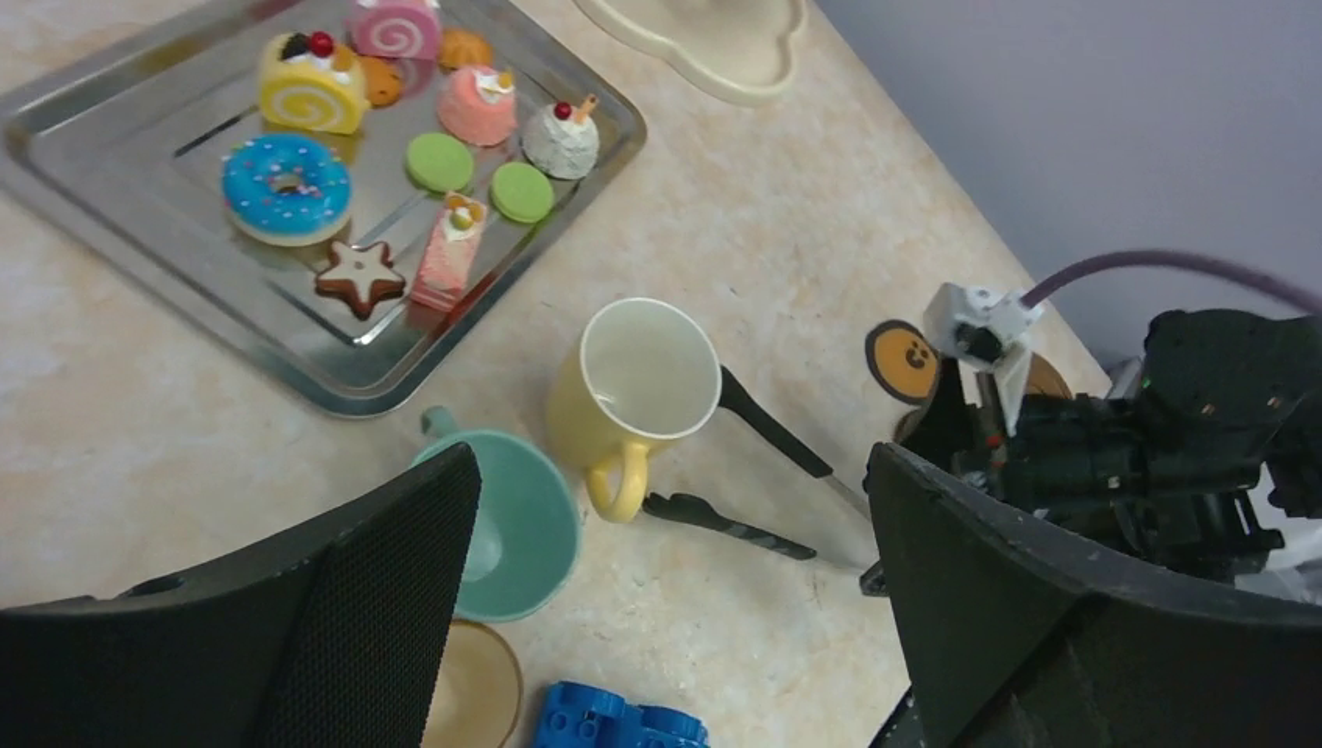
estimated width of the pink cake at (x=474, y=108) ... 52 millimetres
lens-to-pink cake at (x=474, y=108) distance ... 464 millimetres
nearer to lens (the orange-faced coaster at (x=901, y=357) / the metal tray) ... The metal tray
